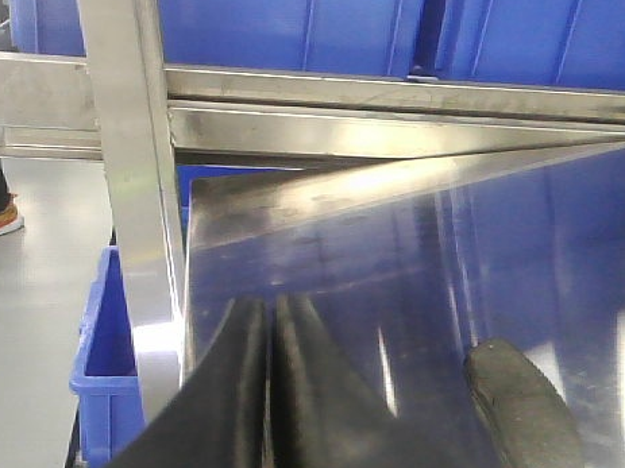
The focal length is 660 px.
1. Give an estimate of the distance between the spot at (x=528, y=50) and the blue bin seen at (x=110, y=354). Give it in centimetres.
~66.3 centimetres
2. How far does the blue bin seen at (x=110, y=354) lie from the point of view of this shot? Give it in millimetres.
~927 millimetres
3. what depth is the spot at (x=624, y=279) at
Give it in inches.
~17.8 inches
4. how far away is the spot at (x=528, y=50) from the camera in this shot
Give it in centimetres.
~74.2 centimetres
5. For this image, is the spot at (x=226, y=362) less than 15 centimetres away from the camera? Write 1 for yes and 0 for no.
1
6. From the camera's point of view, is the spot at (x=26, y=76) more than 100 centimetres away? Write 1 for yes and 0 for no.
0
